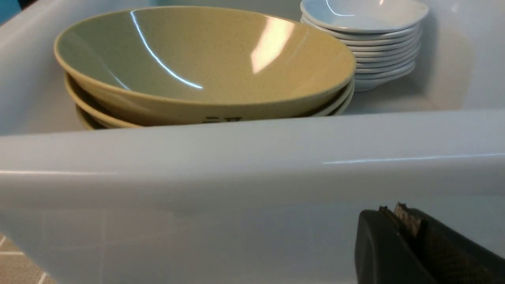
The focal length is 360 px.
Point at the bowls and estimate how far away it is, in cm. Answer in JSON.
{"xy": [204, 62], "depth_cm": 36.7}
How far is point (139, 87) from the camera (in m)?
0.321
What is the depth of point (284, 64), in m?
0.354
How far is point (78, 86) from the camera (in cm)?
23.2
